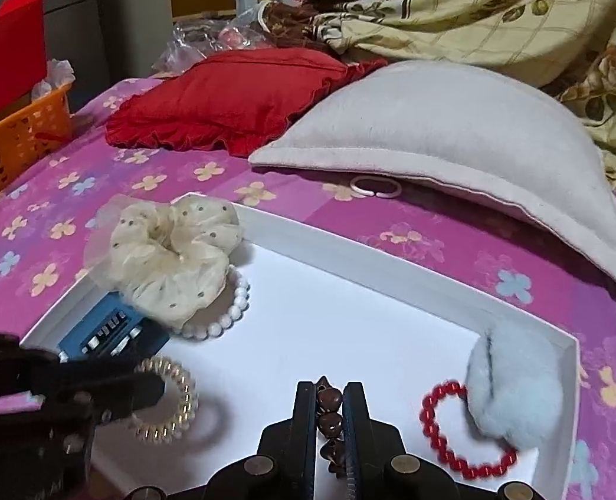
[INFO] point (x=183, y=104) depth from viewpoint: 46 cm.
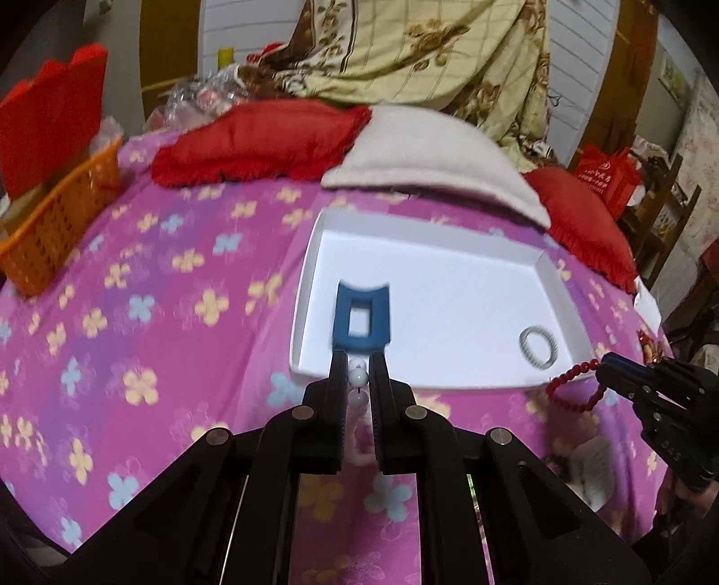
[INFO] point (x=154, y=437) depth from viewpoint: 16 cm.
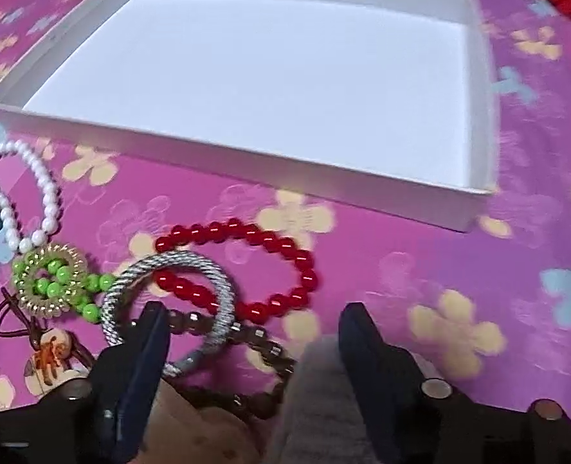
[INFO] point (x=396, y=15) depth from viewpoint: 28 cm.
